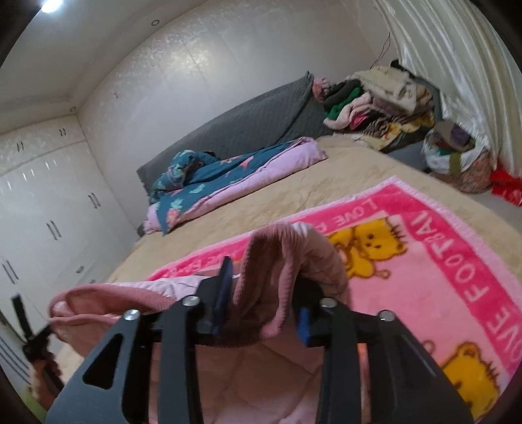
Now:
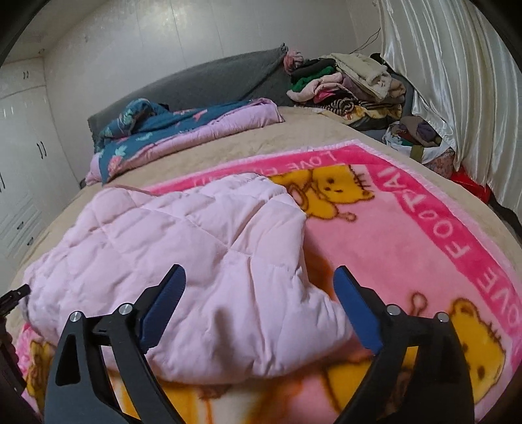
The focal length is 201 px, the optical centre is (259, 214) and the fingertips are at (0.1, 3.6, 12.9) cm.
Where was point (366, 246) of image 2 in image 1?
[394, 300]
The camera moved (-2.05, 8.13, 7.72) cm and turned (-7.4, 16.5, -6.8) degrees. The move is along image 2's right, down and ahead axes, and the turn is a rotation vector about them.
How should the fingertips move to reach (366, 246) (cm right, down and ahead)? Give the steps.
Same point in image 1: (394, 300)
Lens distortion: too large to triangulate
Depth by eye ≈ 23.5 cm
Right of the camera ≈ 14.2 cm
Down from the camera ≈ 4.2 cm
Offset = (right, down, depth) − fingertips = (14.2, 4.2, 23.5) − (0.1, 3.6, 12.9) = (14.1, 0.6, 10.6) cm
Would closing now pinch that exact spot? no
